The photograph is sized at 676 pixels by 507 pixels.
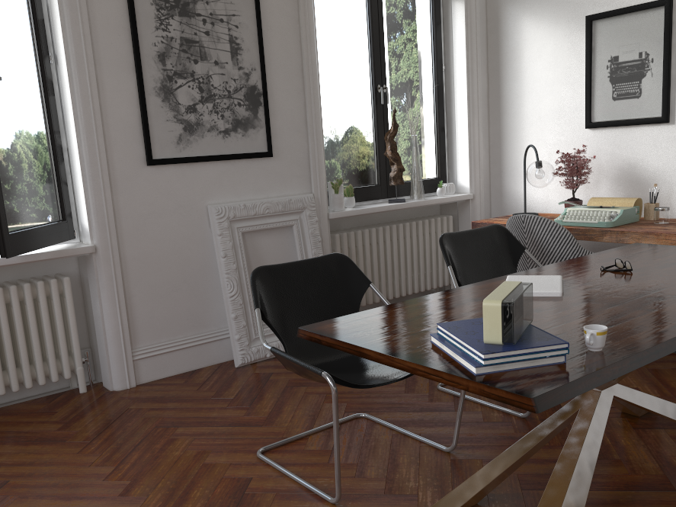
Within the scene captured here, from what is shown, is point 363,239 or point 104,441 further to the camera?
point 363,239

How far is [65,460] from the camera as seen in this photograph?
10.4ft

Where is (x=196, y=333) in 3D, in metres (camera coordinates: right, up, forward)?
(-0.93, -0.52, 4.41)

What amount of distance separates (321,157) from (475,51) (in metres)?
1.82

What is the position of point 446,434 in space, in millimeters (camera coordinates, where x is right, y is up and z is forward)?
(514, -857, 3174)

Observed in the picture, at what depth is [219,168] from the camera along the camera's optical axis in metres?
4.42

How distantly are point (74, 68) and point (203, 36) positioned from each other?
2.75 ft

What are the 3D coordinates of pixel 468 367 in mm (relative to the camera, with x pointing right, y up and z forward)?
(354, -310, 1822)

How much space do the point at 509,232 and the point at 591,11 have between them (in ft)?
7.08

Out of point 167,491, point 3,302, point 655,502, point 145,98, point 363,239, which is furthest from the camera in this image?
point 363,239

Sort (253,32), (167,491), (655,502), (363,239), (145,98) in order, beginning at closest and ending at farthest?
(655,502) < (167,491) < (145,98) < (253,32) < (363,239)

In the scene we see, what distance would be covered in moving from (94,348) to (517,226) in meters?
2.78

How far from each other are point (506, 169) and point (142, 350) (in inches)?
135

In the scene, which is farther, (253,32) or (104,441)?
(253,32)

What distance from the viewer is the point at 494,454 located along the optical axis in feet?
9.62

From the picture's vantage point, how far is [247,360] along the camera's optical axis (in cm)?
441

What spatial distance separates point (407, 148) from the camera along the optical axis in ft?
18.9

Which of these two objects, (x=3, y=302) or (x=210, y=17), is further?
(x=210, y=17)

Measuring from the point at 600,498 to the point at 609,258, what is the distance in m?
1.24

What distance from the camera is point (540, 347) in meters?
1.79

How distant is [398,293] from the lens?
18.5 feet

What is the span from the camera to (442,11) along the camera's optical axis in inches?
231

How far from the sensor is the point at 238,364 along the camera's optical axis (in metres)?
4.40
